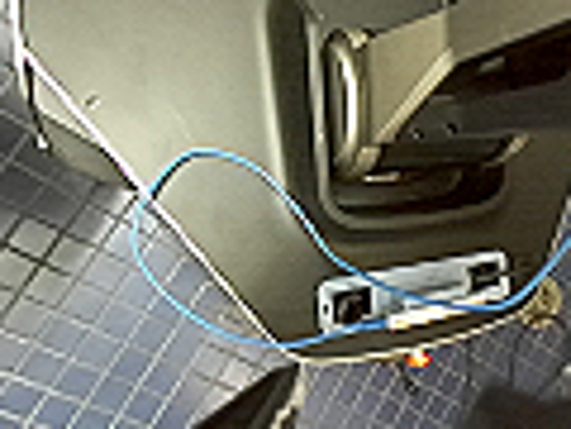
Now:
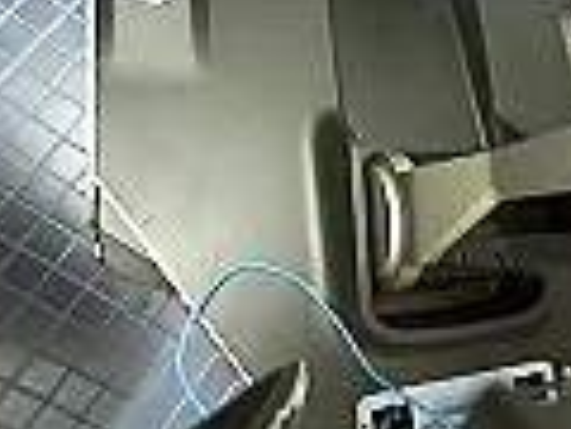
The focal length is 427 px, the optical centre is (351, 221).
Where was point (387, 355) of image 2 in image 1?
[349, 242]
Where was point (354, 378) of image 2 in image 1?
[315, 266]
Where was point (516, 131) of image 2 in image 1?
hidden
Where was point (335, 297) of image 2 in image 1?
[292, 184]
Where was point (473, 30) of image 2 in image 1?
out of view
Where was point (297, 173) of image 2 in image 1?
[251, 55]
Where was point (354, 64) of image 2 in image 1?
out of view
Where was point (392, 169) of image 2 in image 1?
[349, 45]
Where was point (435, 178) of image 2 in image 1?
[391, 44]
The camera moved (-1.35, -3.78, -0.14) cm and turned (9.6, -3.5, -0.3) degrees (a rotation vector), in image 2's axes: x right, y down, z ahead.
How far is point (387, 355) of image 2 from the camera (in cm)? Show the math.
Same point in image 1: (349, 242)
Lens distortion: small
With the camera's turn undone = (349, 242) rotated by (-9.6, 3.5, 0.3) degrees = (375, 315)
Parallax in y = 315 - 355 = -40 px
Pixels from centre = 315 - 221 = 94 px
Depth = (focal length · move down - pixels from centre · move ahead) / parallax = (427 · (-3.78) - 94 · (-0.14)) / (-40) = (-1614.06 - (-13.16)) / (-40) = -1600.9 / (-40) = 40.0 cm
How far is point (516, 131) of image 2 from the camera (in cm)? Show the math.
Same point in image 1: hidden, so can't triangulate
Depth ≈ 49.0 cm
